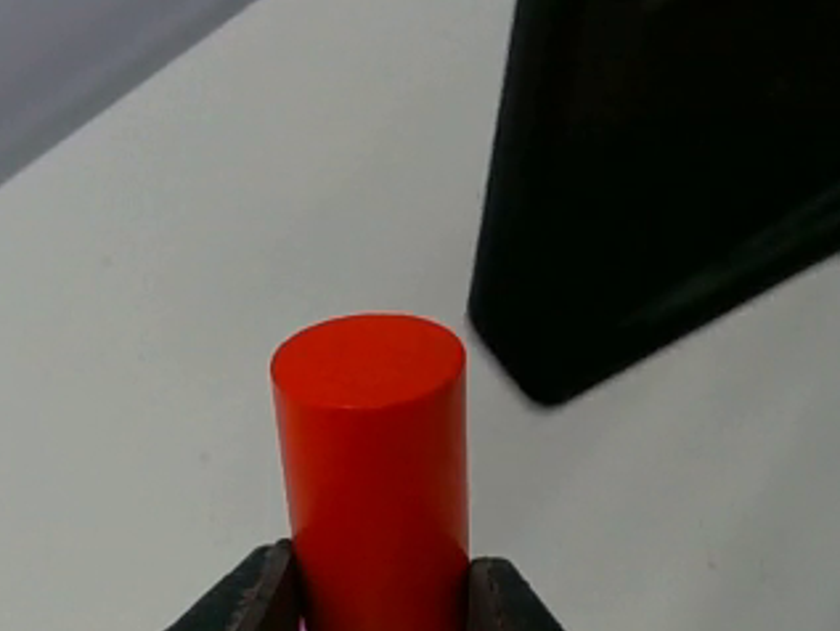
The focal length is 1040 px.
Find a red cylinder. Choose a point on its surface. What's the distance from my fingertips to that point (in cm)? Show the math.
Where the fingertips would meet: at (384, 577), depth ≈ 14.9 cm
Red cylinder: at (367, 383), depth ≈ 12.1 cm
Forward = object depth − fingertip depth = 12.1 − 14.9 = -2.8 cm
Right of the fingertips ≈ -0.1 cm
Down from the fingertips ≈ -2.6 cm
Distance = √(forward² + right² + down²) = √((-2.8)² + (-0.1)² + (-2.6)²) = 3.8 cm
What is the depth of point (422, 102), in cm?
54.4
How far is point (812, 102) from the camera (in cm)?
7.4
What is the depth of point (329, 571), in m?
0.131
